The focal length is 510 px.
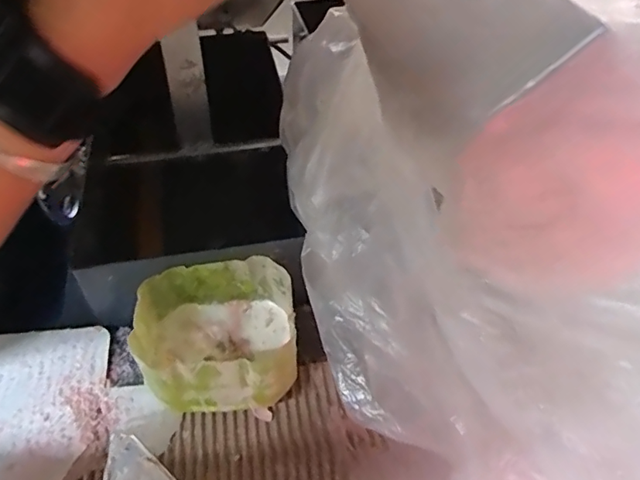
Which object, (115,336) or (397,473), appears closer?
(397,473)

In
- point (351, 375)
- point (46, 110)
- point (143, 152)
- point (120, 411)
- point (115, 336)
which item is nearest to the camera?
point (46, 110)

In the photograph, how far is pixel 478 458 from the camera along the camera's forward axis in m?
0.212

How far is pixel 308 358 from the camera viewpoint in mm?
336

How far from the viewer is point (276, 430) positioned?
30.7 cm

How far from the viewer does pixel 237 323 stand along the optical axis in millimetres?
339

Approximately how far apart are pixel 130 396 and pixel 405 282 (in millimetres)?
199

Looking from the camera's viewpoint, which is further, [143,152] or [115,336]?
[143,152]

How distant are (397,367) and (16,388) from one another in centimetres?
24.8

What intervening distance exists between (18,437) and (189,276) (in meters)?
0.138

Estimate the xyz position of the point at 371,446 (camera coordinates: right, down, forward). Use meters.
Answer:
(0.030, 0.120, 0.301)

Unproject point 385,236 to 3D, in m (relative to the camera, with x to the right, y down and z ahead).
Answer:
(0.029, -0.002, 0.235)

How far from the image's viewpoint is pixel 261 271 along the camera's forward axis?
0.325 meters

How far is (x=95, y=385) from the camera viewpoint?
32.0 cm

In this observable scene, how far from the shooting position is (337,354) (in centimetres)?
22.8

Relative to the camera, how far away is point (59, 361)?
32.7 centimetres

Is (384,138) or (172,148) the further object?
(172,148)

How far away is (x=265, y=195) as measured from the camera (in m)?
0.598

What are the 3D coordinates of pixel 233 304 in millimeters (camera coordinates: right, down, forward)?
(-60, 44, 348)

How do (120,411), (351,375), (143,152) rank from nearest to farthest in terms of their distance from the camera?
(351,375) → (120,411) → (143,152)

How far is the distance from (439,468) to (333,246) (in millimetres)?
147

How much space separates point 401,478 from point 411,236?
0.147m
